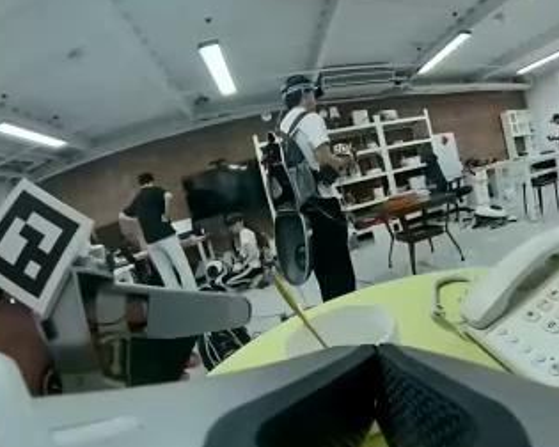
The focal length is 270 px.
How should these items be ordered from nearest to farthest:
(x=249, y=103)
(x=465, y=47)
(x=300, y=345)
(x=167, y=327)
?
(x=167, y=327) < (x=300, y=345) < (x=465, y=47) < (x=249, y=103)

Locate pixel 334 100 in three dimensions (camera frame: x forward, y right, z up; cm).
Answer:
(424.6, 83.4, 209.6)

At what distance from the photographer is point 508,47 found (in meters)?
2.695

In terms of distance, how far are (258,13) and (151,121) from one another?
2.902 m

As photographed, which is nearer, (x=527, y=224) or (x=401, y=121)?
(x=527, y=224)

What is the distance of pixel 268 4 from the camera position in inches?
86.89

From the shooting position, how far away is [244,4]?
216.6 centimetres

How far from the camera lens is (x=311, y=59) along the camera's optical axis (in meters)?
3.400

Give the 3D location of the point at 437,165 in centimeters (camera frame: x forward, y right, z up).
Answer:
(360.2, 240.5, 92.3)

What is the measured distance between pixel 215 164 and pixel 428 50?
3.727m

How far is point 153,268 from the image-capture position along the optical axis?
3851mm

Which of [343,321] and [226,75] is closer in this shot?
[343,321]

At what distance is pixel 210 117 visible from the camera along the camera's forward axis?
14.350ft

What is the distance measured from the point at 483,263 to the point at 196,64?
3.802 meters

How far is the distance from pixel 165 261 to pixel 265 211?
1.617m

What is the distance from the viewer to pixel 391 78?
3714 mm

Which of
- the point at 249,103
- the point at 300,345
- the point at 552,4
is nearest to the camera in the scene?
the point at 300,345

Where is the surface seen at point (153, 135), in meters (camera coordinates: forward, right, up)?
(4.496, -2.150, 1.406)

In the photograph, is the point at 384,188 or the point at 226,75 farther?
the point at 384,188

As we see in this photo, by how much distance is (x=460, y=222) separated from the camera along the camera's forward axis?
2994 millimetres

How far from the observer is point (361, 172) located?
4.097m

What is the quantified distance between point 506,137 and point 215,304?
5.238m

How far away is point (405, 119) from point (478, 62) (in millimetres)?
1800
